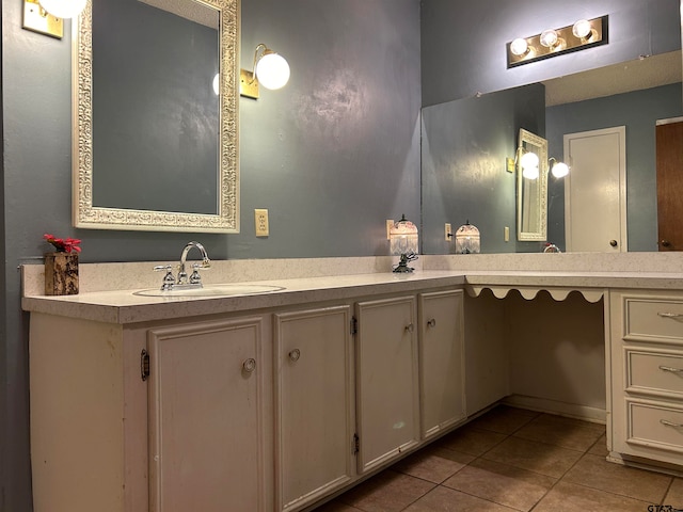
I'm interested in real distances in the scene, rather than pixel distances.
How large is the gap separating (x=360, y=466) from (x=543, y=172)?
1.76 m

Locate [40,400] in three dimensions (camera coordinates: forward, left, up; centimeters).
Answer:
(147, 86, -41)

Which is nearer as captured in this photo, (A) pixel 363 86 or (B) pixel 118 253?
(B) pixel 118 253

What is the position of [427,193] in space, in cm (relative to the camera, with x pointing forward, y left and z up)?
(312, -52, 38)

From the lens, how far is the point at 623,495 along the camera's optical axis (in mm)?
1901

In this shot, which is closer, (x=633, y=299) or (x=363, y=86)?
(x=633, y=299)

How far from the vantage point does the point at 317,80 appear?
8.09ft

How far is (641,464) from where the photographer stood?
2127 mm

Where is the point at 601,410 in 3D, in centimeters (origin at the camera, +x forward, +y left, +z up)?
(271, -137, -81)

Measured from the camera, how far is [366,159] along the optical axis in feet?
9.02

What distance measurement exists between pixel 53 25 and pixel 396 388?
1.71m

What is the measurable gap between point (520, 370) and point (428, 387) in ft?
3.28

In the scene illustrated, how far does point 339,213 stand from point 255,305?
1.17 meters

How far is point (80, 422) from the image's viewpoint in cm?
132

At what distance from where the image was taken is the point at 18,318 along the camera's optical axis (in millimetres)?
1486

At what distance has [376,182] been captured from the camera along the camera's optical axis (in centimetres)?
281

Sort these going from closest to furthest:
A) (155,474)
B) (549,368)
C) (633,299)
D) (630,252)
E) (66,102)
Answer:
(155,474), (66,102), (633,299), (630,252), (549,368)

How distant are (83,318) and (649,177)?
240 centimetres

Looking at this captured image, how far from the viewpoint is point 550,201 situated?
2.66 m

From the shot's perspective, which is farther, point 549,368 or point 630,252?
point 549,368

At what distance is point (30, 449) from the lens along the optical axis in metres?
1.51

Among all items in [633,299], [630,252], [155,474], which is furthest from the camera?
[630,252]

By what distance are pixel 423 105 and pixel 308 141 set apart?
108 centimetres
